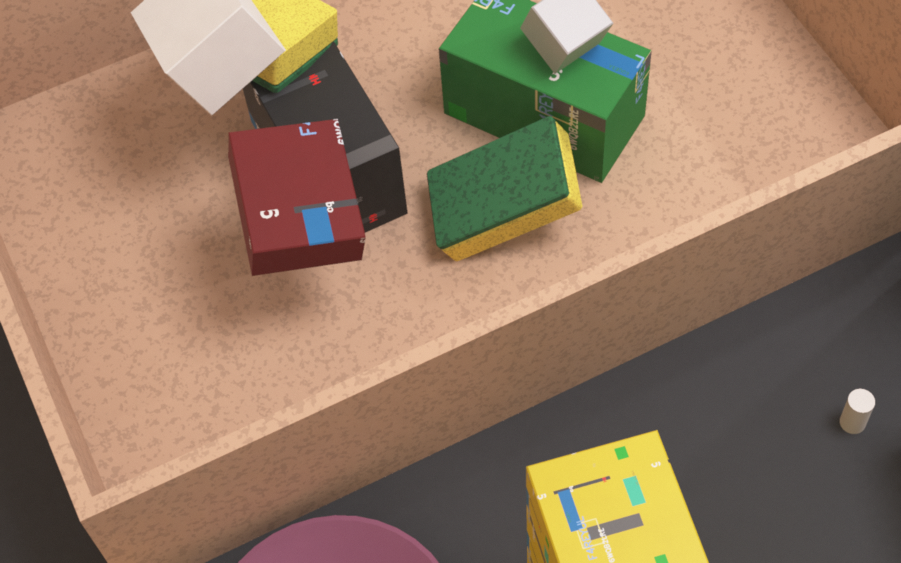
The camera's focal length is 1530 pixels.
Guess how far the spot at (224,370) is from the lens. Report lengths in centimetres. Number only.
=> 98.9
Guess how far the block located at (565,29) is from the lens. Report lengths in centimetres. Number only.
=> 97.4
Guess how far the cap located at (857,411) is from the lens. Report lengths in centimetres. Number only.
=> 92.3
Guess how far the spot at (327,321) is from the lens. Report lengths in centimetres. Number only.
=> 100.5
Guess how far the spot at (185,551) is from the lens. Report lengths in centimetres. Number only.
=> 90.1
